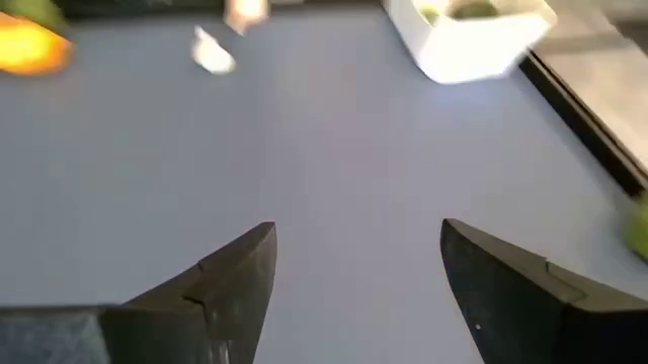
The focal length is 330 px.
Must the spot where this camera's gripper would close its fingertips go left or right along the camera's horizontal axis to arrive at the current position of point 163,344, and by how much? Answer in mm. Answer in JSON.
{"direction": "left", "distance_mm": 33}

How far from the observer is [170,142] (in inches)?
13.57

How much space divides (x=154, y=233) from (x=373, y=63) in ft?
1.088

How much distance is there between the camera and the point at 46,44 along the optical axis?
1.232ft

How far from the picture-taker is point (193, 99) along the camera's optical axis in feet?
1.252

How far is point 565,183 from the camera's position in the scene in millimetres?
341

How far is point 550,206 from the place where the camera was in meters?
0.324

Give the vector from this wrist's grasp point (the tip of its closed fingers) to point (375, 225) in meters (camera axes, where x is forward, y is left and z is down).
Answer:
(0.193, -0.038, 0.021)

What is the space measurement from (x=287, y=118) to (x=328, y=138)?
0.177ft

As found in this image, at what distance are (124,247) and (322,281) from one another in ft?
0.564

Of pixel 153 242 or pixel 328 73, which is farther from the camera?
pixel 328 73

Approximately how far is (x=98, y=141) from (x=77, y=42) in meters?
0.188

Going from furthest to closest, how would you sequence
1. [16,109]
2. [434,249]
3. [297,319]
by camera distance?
[16,109] → [434,249] → [297,319]

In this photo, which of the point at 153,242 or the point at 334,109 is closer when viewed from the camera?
the point at 153,242

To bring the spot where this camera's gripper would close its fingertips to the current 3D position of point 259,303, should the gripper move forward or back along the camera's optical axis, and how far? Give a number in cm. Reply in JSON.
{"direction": "back", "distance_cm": 2.2}

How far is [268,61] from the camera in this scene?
16.83 inches

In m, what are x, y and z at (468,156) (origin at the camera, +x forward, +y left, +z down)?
(0.355, -0.158, -0.030)

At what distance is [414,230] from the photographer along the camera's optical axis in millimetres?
303

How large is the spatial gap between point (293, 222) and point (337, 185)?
59 mm

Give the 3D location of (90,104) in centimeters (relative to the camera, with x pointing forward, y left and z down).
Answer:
(36.9, 26.3, -9.0)

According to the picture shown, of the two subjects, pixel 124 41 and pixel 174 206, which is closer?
pixel 174 206

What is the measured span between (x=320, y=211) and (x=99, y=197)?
207mm

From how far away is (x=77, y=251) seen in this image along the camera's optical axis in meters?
0.275

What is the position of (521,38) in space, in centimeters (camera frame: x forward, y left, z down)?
(38.8, -23.8, -17.3)

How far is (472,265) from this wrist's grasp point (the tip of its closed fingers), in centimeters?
3.7

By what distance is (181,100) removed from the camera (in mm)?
380

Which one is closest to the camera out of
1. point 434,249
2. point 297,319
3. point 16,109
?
point 297,319
